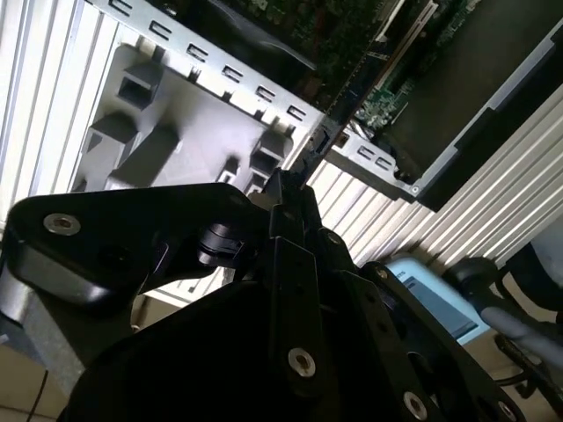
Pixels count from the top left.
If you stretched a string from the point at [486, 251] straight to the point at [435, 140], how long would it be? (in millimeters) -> 320mm
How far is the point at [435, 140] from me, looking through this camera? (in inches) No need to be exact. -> 10in
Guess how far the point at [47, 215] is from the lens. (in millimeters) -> 71mm
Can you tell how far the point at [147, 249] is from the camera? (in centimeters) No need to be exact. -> 8cm
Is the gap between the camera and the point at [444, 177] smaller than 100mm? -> no
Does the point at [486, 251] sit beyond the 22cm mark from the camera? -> yes
